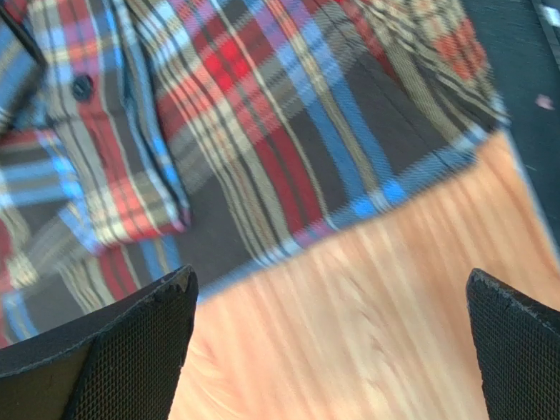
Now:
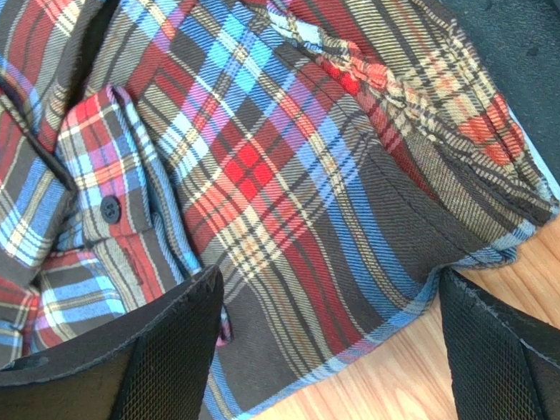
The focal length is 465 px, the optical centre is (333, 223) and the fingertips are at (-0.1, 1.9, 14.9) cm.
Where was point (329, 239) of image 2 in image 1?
[307, 134]
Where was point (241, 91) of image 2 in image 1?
out of view
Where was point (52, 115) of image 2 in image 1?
out of view
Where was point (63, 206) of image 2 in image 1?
[30, 78]
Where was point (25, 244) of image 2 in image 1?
out of view
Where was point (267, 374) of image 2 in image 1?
[222, 256]
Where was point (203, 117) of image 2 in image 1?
[188, 7]
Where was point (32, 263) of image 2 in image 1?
out of view
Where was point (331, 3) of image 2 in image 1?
out of view
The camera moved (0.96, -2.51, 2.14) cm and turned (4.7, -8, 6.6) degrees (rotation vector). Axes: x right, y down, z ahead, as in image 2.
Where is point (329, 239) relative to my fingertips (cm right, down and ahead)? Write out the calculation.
Match in image 1: (307, 134)
Lens distortion: small
Corrected for the turn = (307, 134) rotated by (-4.7, 8, -6.6) degrees = (364, 173)
Parallax in y = 173 - 239 = -66 px
Pixels from centre = 173 - 223 = -50 px
Depth = (focal length * move down - pixels from centre * move ahead) / parallax = (465 * (-2.51) - (-50) * 2.14) / (-66) = (-1167.15 - (-107)) / (-66) = -1060.15 / (-66) = 16.1 cm
Right of the camera = (x - centre x) * depth / focal length = (329 - 333) * 16.1 / 465 = -0.1 cm
Down from the camera = (y - centre y) * depth / focal length = (239 - 223) * 16.1 / 465 = 0.6 cm
From the fingertips = (right, down, depth) - fingertips = (-0.1, 0.6, 16.1) - (-0.1, 1.9, 14.9) = (0.0, -1.3, 1.2) cm
Between the fingers? no
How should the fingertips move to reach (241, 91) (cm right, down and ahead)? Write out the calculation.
Match in image 1: out of view, so can't triangulate
Estimated depth ~ 16.5 cm
Right of the camera = (x - centre x) * depth / focal length = (241 - 333) * 16.5 / 465 = -3.3 cm
Down from the camera = (y - centre y) * depth / focal length = (91 - 223) * 16.5 / 465 = -4.7 cm
From the fingertips = (right, down, depth) - fingertips = (-3.3, -4.7, 16.5) - (-0.1, 1.9, 14.9) = (-3.2, -6.6, 1.6) cm
Between the fingers? no
